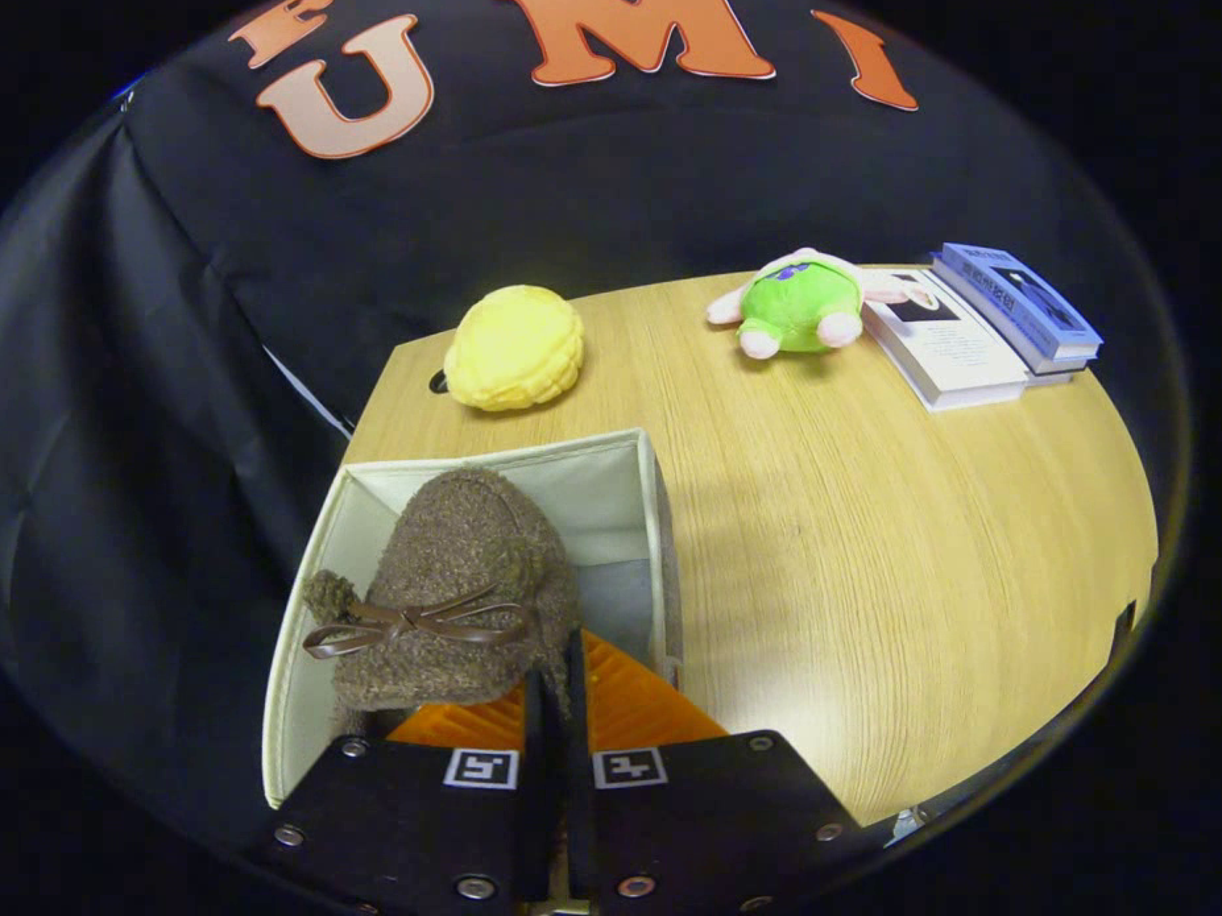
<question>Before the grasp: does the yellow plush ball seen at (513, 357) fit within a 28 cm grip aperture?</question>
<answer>yep</answer>
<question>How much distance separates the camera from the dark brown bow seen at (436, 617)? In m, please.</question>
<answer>around 0.123 m</answer>
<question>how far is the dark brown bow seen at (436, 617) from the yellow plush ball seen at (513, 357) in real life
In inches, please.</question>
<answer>around 13.2 in</answer>
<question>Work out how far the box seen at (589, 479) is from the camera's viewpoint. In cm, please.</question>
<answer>around 22.0 cm</answer>
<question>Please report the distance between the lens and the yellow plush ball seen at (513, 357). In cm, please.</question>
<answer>around 41.2 cm</answer>
